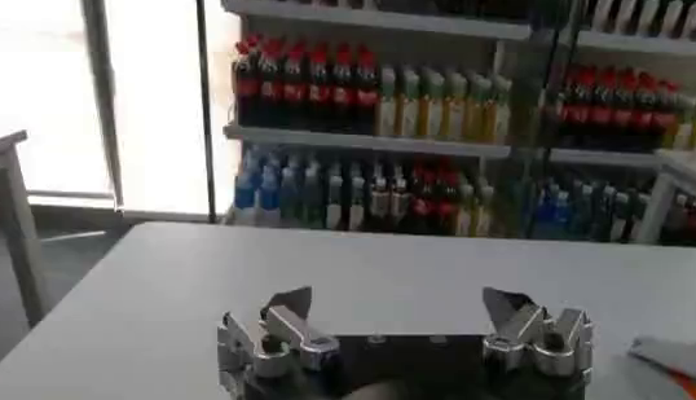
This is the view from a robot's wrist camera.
How far does the point at (88, 51) lie from the point of view of this shot?
Answer: About 1.80 m.
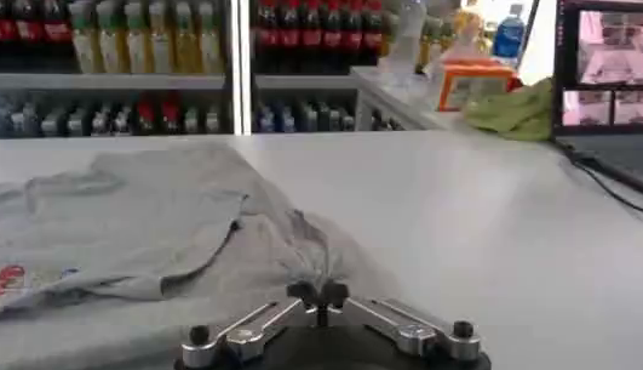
How far does the point at (254, 39) lie from the point of view of this shot?
Answer: About 1.25 m.
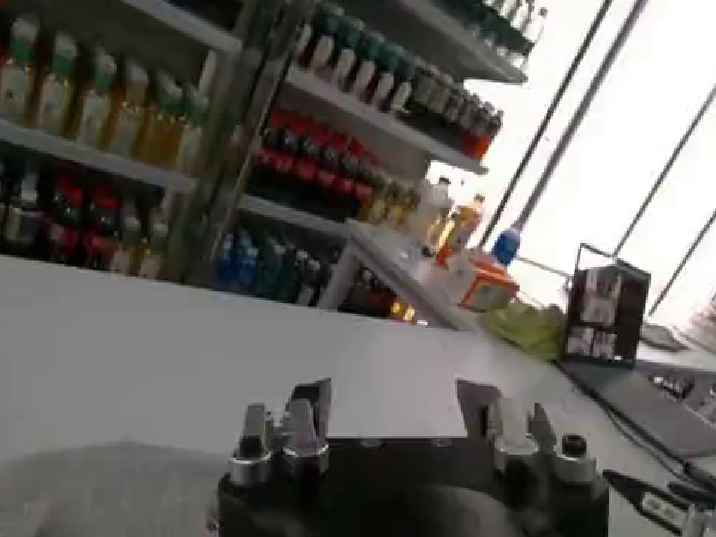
How far does the point at (645, 226) lie from the point of view of this shot?
Answer: About 3.36 m.
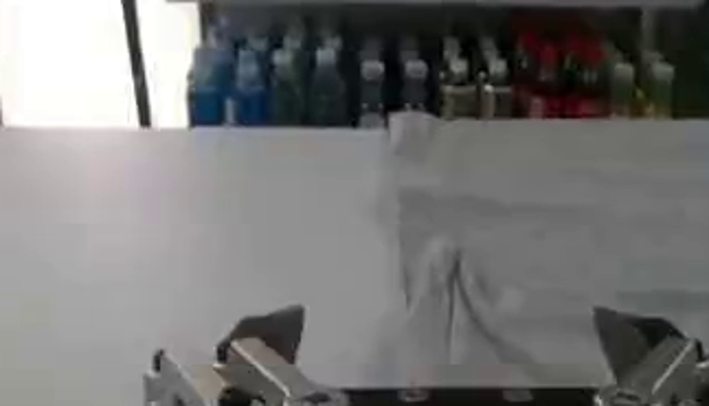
How far does the point at (613, 227) lie from the point of view of this shot?
Answer: About 0.36 m.
